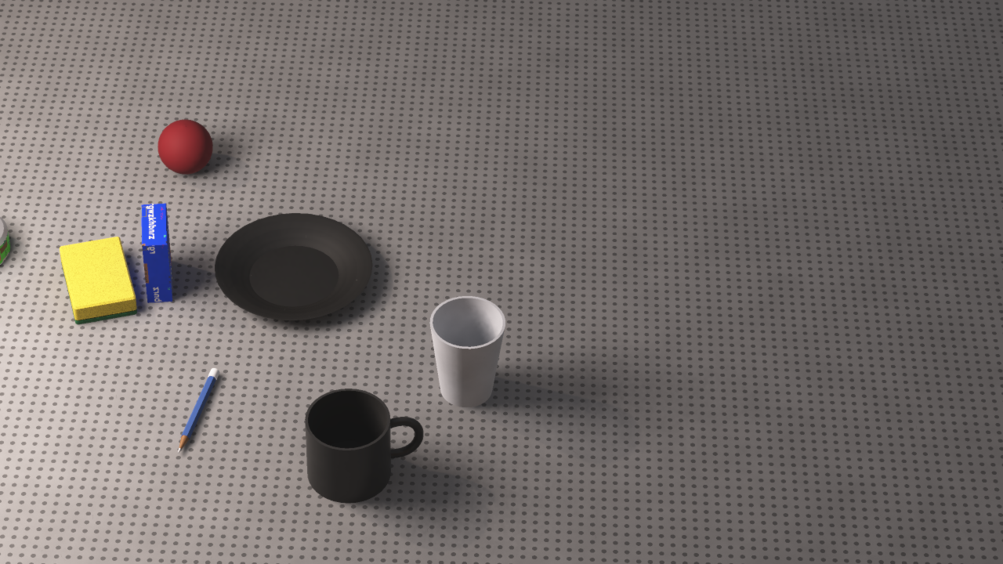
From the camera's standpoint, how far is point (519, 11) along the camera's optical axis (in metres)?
3.35

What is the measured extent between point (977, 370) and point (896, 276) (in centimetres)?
17.2

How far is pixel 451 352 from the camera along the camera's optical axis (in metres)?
2.75

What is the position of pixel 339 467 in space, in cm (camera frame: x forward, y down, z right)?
(267.8, 19.6, -17.1)

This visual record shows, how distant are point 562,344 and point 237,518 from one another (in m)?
0.44

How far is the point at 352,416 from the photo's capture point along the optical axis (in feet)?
9.02

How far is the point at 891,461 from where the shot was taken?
278.0 cm

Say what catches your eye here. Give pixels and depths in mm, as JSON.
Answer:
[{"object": "mug", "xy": [353, 444], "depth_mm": 2774}, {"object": "box", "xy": [157, 253], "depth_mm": 2881}]

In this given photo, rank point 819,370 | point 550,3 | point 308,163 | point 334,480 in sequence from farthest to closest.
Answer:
point 550,3
point 308,163
point 819,370
point 334,480

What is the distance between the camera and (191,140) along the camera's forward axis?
3.06 metres

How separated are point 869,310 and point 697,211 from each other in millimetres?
255

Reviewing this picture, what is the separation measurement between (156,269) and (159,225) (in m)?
0.05

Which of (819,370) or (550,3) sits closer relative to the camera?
(819,370)

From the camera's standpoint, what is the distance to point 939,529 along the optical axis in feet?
8.89

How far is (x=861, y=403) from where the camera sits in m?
2.84

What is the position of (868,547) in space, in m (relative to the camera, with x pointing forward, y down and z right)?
(2.689, 0.281, 0.390)

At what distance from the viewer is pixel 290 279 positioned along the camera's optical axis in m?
2.96

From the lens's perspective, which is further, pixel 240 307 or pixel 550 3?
pixel 550 3
